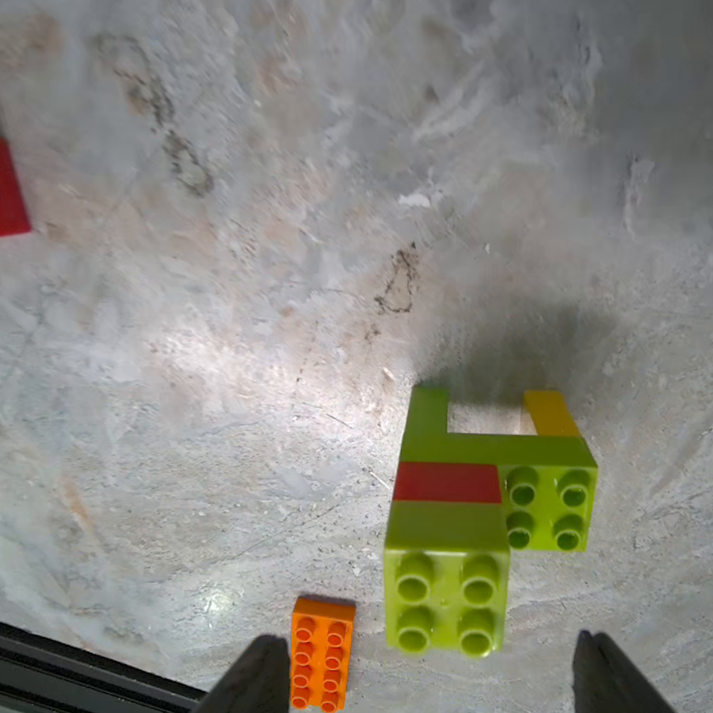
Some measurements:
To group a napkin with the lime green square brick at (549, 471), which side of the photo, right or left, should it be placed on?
Right.
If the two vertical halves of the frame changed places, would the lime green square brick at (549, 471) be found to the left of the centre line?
Yes.
